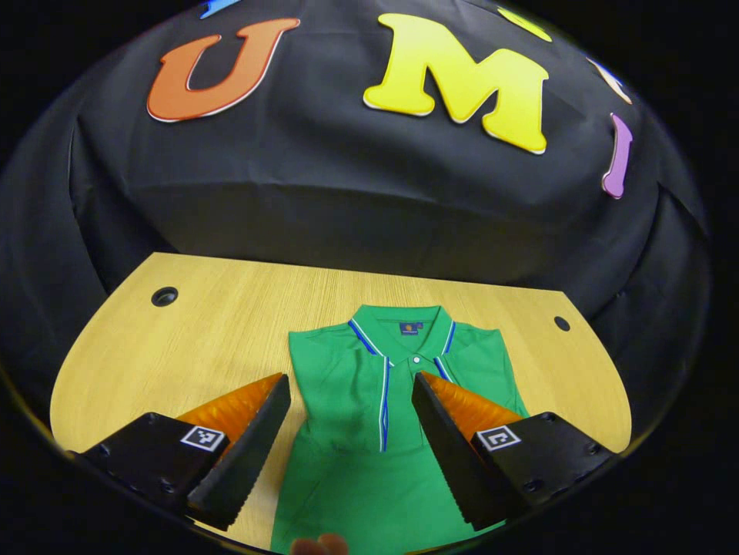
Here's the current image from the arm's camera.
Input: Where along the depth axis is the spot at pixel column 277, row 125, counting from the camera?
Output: 11.8 in.
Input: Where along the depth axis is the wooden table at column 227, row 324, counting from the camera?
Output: 12.1 in.
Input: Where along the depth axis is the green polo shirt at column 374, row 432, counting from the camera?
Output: 8.4 in.
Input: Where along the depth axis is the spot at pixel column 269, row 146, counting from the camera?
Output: 12.6 in.
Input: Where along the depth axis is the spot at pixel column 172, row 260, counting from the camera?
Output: 15.8 in.
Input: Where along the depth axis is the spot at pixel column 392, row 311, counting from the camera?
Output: 15.2 in.
